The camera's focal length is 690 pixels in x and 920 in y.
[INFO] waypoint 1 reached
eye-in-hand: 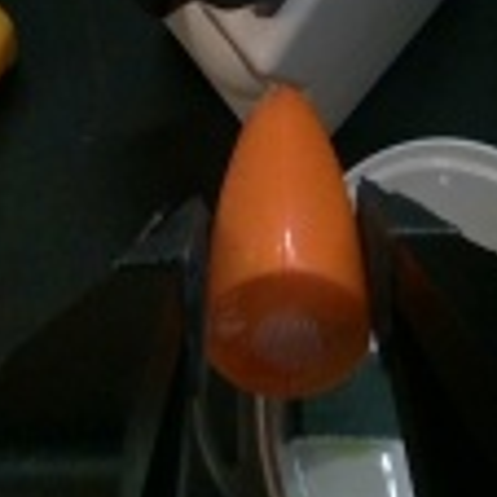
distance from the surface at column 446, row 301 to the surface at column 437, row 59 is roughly six inches
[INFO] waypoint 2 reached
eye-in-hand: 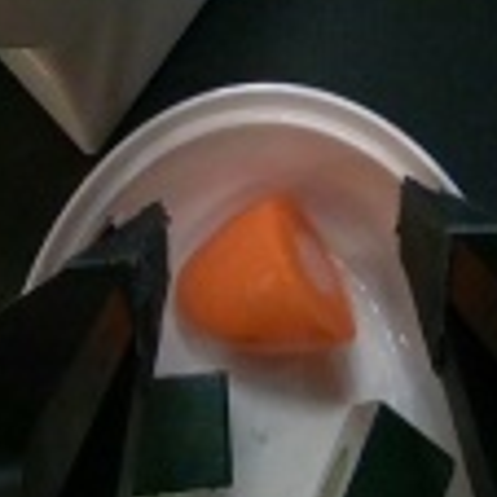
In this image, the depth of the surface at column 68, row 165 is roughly seven inches.
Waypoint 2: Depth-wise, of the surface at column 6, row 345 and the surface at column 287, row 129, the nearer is the surface at column 6, row 345.
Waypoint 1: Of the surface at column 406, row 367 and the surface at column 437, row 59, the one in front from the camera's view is the surface at column 406, row 367.
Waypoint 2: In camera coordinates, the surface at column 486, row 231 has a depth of five inches.
